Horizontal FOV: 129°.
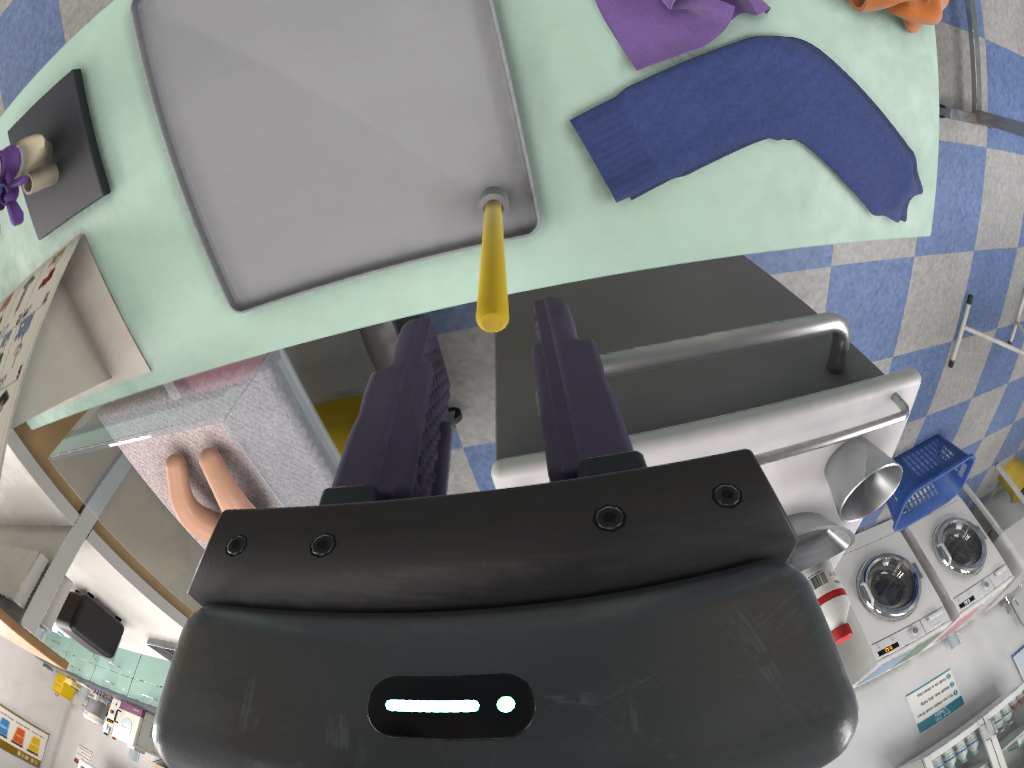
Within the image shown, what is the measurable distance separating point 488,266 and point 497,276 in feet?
0.04

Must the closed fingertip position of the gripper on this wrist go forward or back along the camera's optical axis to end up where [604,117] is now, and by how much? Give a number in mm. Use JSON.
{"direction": "forward", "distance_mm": 161}

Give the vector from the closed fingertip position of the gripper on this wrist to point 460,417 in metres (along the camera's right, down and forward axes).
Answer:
(-0.157, 0.121, 1.293)

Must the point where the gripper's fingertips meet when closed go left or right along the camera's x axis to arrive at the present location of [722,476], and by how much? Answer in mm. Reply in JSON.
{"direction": "right", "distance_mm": 39}

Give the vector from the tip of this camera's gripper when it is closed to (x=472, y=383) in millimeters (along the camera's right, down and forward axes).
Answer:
(-117, 12, 1279)

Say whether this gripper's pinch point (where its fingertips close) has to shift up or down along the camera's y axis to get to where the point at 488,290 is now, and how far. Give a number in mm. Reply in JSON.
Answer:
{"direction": "up", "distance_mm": 24}

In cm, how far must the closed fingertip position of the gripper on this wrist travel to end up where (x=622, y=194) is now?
26.2

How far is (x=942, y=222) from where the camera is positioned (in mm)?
1090

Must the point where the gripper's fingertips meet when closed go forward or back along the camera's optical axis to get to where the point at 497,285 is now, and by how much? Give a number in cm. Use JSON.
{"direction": "forward", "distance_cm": 3.0}

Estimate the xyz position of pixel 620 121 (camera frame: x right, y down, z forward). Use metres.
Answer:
(0.087, -0.210, 0.316)

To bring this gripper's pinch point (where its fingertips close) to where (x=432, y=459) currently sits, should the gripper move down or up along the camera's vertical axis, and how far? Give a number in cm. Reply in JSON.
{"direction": "down", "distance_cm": 3.3}

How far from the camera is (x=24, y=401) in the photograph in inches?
11.42

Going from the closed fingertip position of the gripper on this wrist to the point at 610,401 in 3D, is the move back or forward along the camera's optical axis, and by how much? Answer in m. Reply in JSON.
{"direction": "back", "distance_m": 0.057}

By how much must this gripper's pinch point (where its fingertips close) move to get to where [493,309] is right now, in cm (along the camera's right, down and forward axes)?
(0.1, -1.4, 1.3)

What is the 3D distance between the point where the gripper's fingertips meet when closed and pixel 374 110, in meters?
0.28

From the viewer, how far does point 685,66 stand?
0.947 feet

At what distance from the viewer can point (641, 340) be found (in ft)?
1.81

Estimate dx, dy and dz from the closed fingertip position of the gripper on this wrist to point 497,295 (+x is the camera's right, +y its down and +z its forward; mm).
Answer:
(2, -21, 21)

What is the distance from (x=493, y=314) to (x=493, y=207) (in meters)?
0.17
